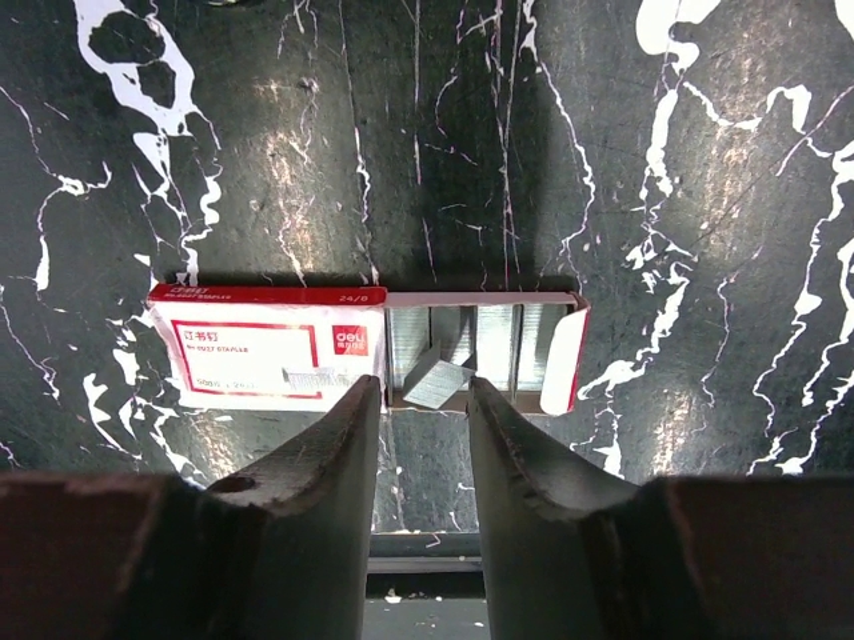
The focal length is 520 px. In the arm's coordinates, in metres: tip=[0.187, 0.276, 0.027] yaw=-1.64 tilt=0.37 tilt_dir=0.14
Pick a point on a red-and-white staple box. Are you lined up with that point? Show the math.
Red-and-white staple box: at (267, 363)
Spot straight below the gripper: (429, 370)
Gap right in the image ≈ -0.048 m
Gap up in the image ≈ 0.004 m
Image right, in the arm's axes = (cos(yaw), sin(yaw)) = (cos(-1.64), sin(-1.64)) = (-0.069, -0.998)
Image up, in the arm's axes = (-sin(yaw), cos(yaw)) = (0.998, -0.069)
Move = gap right × image right + gap up × image up = -0.048 × (-0.069, -0.998) + 0.004 × (0.998, -0.069) = (0.007, 0.048) m
New position = tip + move = (0.187, 0.276) + (0.007, 0.048) = (0.194, 0.324) m
Distance to move = √(0.007² + 0.048²) = 0.049 m
Lined up (within 0.02 m)? 0.049 ≥ 0.02, so no
